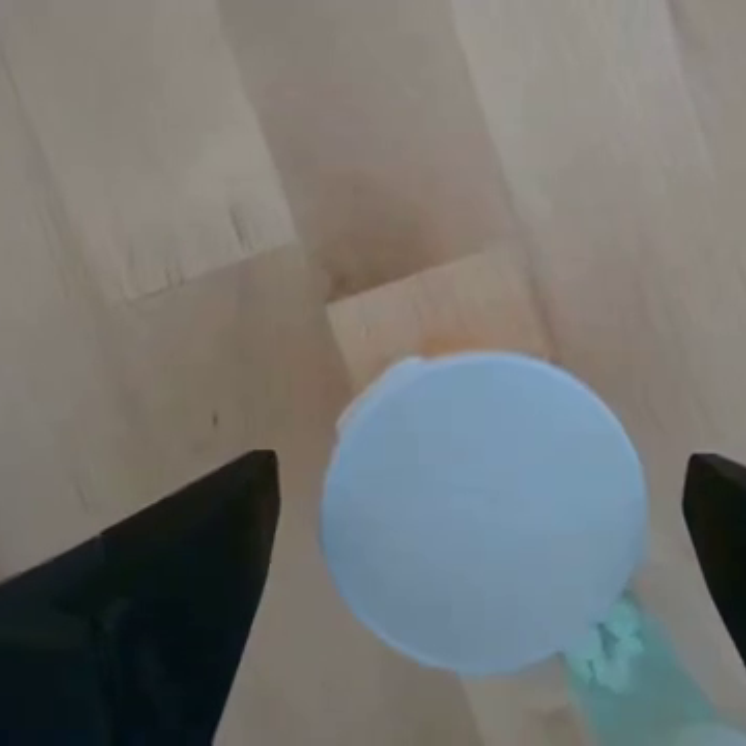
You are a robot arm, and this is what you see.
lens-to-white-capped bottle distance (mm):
89
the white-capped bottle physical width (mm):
43
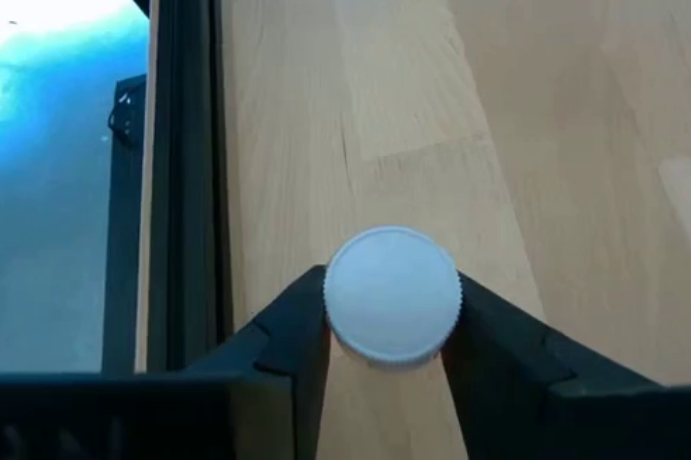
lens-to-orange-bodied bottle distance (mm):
85
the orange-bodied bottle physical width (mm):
26
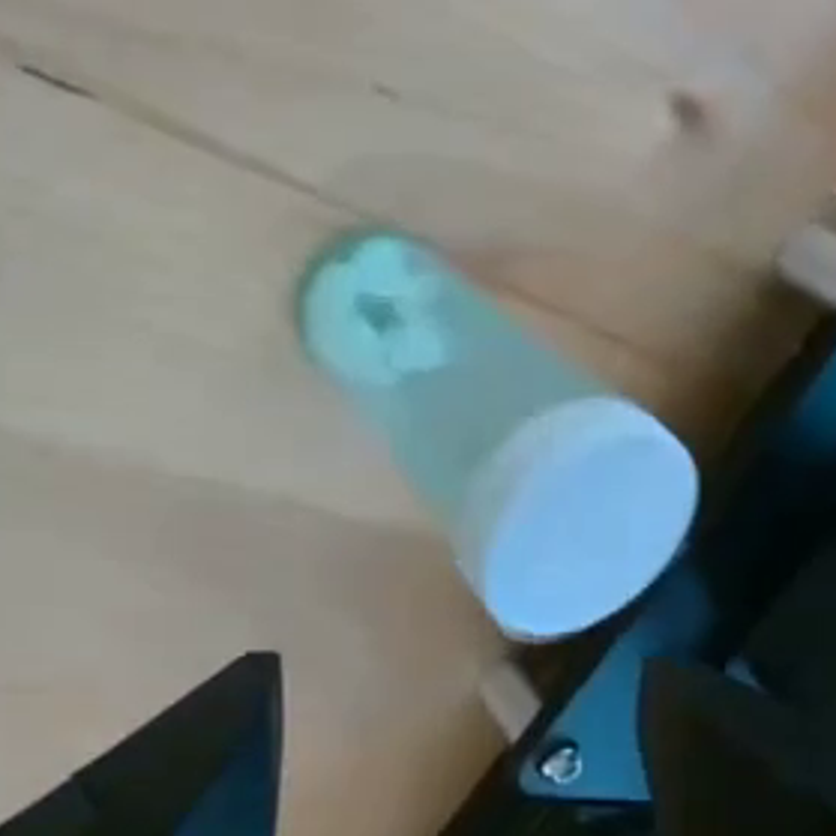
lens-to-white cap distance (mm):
102
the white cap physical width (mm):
26
